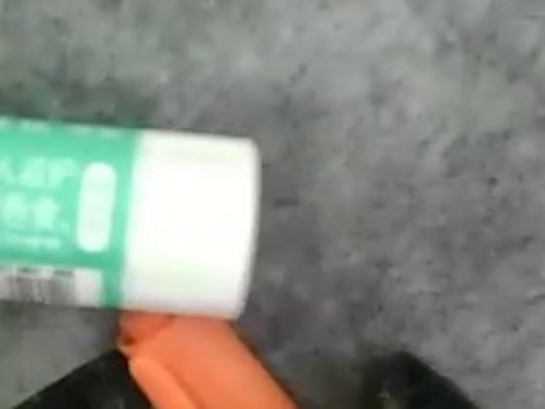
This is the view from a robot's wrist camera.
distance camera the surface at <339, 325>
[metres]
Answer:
Roughly 0.138 metres
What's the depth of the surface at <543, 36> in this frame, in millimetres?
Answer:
Roughly 129 millimetres
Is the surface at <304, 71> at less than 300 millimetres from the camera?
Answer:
Yes
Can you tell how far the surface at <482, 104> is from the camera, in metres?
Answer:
Roughly 0.131 metres
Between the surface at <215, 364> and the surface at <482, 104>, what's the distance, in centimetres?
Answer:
Roughly 5.1 centimetres
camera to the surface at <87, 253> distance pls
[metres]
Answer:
Roughly 0.103 metres
